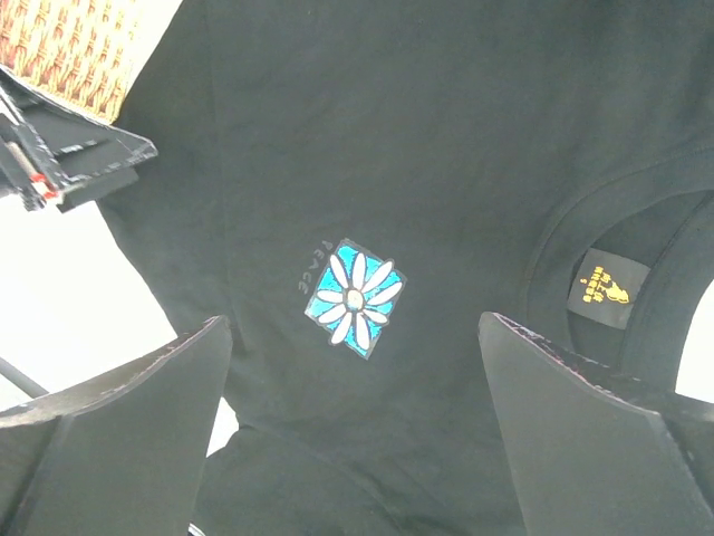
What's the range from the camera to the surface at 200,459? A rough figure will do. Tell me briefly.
Around 12 centimetres.
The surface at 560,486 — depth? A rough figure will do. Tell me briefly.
Its depth is about 9 centimetres.
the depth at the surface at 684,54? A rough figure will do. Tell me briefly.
28 centimetres from the camera.
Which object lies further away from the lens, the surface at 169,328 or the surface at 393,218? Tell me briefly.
The surface at 169,328, I'd say.
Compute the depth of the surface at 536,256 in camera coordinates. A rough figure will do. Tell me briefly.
The camera is 30 centimetres from the surface at 536,256.
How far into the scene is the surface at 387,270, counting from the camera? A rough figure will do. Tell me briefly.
I'd say 35 centimetres.
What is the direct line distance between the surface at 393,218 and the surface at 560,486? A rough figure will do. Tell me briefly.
Roughly 28 centimetres in a straight line.
